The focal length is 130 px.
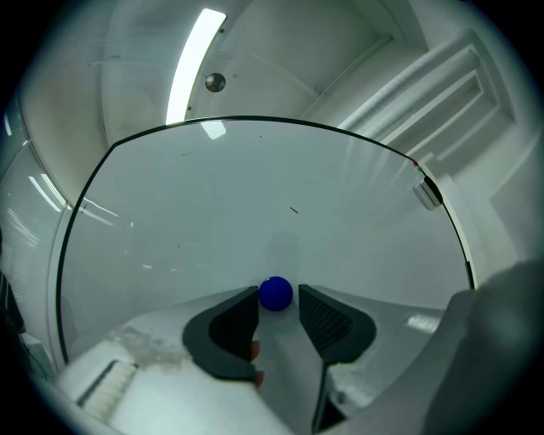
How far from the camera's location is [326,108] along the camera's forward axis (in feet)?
3.68

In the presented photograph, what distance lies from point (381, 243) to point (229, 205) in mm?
213

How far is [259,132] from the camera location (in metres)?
0.23

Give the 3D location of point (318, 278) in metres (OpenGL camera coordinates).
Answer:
(0.045, -0.061, -0.120)

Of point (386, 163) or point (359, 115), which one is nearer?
point (386, 163)

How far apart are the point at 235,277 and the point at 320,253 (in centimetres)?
9.0

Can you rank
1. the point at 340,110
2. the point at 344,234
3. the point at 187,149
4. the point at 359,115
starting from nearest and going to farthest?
the point at 344,234 < the point at 187,149 < the point at 359,115 < the point at 340,110

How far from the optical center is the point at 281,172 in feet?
0.59

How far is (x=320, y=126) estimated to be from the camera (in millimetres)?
294

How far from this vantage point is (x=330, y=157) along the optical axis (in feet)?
0.74

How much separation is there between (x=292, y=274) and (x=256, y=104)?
5.439 feet

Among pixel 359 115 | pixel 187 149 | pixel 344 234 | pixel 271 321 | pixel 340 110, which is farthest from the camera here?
pixel 340 110

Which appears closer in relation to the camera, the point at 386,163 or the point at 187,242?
the point at 187,242

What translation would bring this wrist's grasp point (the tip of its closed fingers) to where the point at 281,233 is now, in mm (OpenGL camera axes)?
(0, 38, -27)

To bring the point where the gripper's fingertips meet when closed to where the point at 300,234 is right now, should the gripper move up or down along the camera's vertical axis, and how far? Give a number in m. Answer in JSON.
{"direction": "up", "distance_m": 0.037}

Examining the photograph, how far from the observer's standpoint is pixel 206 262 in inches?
4.36

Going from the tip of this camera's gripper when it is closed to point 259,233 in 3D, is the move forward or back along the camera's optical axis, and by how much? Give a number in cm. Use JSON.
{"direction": "forward", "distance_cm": 2.3}

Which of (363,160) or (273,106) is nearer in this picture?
(363,160)

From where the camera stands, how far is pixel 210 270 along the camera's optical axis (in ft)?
0.35

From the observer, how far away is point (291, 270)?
120 millimetres

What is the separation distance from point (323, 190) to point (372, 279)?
0.14 meters

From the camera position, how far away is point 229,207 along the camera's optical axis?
0.14m

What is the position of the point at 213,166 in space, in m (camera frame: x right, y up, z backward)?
(-0.086, 0.075, -0.166)

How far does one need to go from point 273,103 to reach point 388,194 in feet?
5.03

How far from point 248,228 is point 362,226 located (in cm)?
15.4

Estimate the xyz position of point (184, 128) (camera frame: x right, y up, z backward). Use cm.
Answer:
(-19.4, 19.6, -20.9)

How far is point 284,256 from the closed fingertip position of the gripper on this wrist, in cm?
2.3
